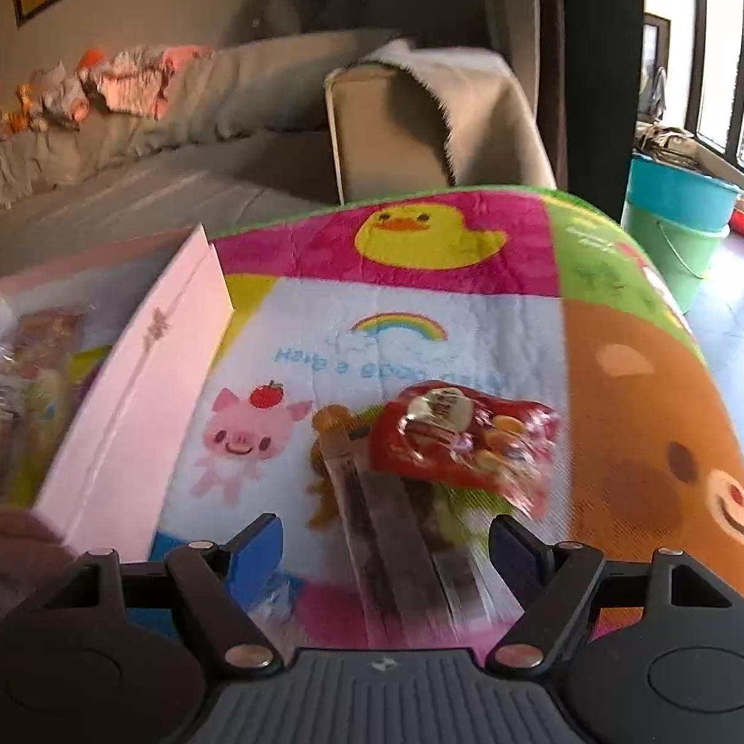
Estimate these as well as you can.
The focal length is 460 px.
How far back from the lens is the red snack bag? Roughly is fine.
Approximately 19 cm.

Determine the length of the red snack bag. Roughly is fine.
About 8 cm.

Give an estimate of the distance between the pink cardboard box at x=157, y=294 and the teal bucket at x=679, y=249. Roughly is fine.
It's about 126 cm.

Next: the teal bucket at x=679, y=249 or the pink cardboard box, which is closer to the camera?
The pink cardboard box is in front.

